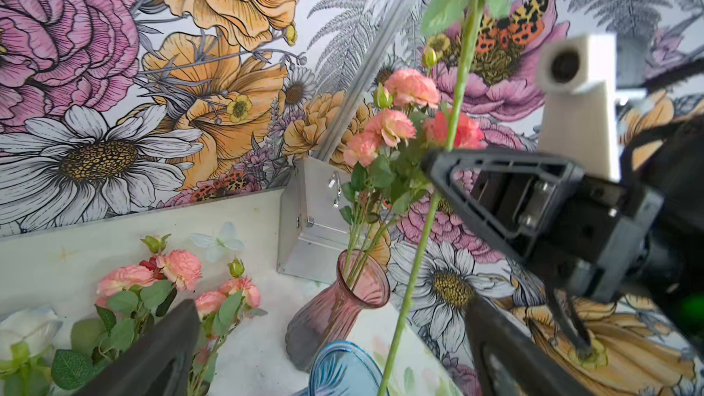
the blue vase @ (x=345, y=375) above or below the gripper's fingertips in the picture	below
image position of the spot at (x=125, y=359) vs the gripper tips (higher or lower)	lower
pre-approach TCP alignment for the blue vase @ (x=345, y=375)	0.012 metres right, 0.282 metres down
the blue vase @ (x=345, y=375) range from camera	0.334 metres
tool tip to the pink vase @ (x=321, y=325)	0.436 metres
